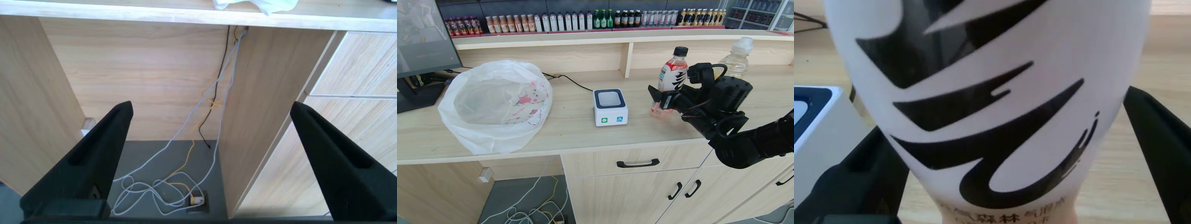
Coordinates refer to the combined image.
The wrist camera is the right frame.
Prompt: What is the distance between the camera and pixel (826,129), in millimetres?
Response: 165 millimetres

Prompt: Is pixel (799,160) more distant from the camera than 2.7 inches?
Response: yes

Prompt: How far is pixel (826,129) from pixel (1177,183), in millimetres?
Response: 188 millimetres

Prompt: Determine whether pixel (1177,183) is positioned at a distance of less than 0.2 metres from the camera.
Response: yes

